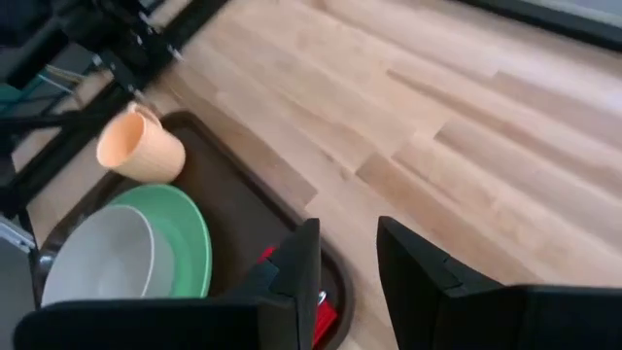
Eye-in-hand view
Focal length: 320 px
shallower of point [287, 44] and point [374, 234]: Point [374, 234].
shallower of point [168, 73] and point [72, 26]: Point [72, 26].
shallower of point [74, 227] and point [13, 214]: Point [74, 227].
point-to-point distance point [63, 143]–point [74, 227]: 8.6 inches.
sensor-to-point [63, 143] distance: 24.4 inches.
